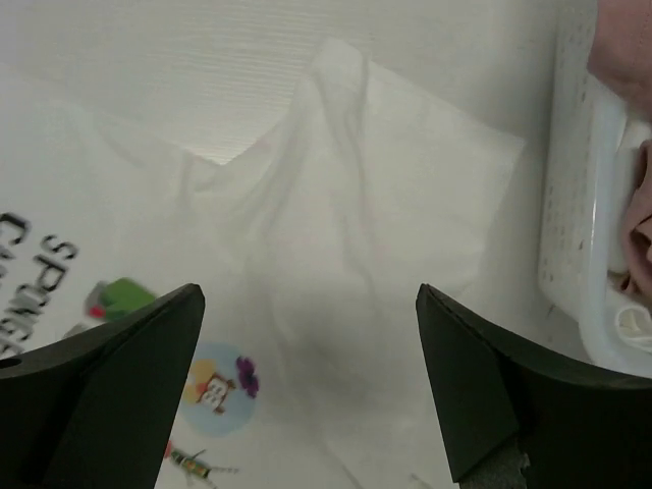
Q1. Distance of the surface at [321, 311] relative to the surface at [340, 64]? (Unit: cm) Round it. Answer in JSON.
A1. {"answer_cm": 18}

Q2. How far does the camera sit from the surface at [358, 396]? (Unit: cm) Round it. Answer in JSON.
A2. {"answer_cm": 30}

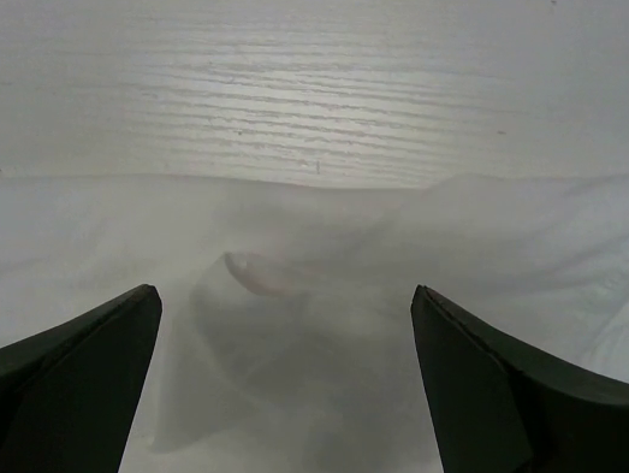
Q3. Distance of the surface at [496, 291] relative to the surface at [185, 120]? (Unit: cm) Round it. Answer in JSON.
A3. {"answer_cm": 16}

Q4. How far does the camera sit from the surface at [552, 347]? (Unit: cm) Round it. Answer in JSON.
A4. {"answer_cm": 21}

